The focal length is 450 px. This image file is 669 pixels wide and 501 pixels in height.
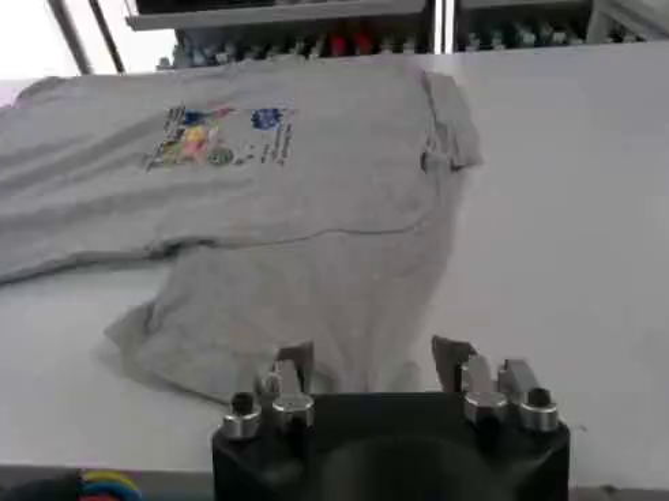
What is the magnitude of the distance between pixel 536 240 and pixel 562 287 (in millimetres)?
48

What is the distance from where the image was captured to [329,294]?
291mm

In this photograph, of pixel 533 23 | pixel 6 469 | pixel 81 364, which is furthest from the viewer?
pixel 533 23

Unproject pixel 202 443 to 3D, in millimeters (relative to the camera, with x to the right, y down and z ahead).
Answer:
(-65, 95, 224)

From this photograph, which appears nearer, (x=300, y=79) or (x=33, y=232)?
(x=33, y=232)

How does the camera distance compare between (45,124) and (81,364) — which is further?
(45,124)

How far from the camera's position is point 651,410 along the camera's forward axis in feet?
0.674

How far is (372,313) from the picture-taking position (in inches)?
10.84

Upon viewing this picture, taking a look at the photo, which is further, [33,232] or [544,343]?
[33,232]

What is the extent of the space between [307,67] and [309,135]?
0.214m

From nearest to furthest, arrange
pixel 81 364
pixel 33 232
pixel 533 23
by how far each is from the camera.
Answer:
pixel 81 364 < pixel 33 232 < pixel 533 23

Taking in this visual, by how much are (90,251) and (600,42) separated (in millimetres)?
1202

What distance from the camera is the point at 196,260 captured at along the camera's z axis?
332 millimetres

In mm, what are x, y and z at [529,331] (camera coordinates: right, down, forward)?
(112, 46, 251)

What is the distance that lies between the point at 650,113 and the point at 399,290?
0.353 m

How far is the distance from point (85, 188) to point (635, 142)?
0.512 meters

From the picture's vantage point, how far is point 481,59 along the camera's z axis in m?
0.600

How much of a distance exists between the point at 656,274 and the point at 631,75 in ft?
1.168

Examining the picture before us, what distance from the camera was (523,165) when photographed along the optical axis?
1.270 feet

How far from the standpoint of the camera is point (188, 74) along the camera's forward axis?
26.45 inches

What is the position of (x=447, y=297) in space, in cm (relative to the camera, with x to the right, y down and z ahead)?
(7.1, 2.9, 27.9)

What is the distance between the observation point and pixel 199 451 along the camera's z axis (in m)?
0.221

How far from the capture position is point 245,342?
268 millimetres
